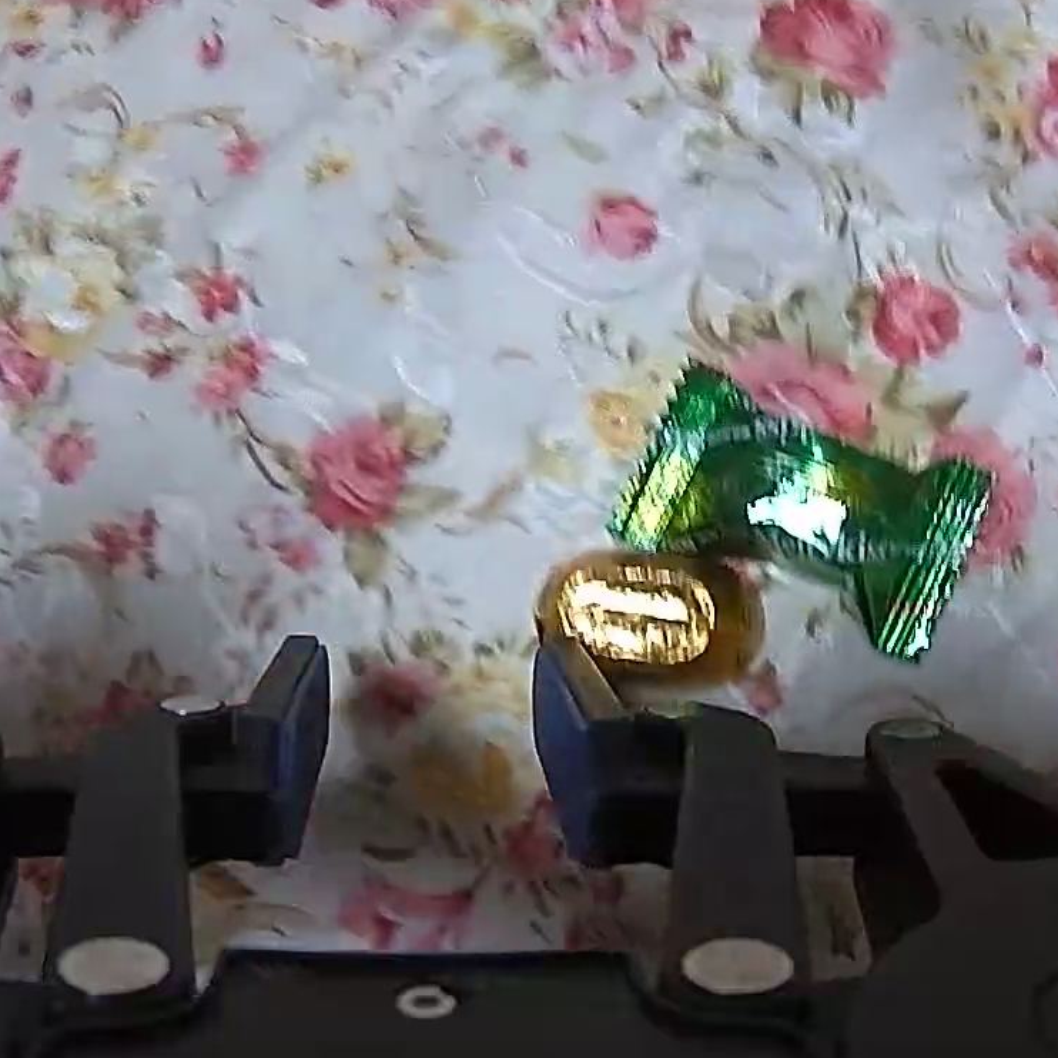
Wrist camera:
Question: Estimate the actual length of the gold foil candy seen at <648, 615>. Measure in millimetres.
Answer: My estimate is 39 millimeters.

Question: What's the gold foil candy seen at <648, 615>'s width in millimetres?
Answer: It's about 22 millimeters across.

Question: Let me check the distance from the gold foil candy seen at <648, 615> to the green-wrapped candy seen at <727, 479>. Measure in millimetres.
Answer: 26 millimeters

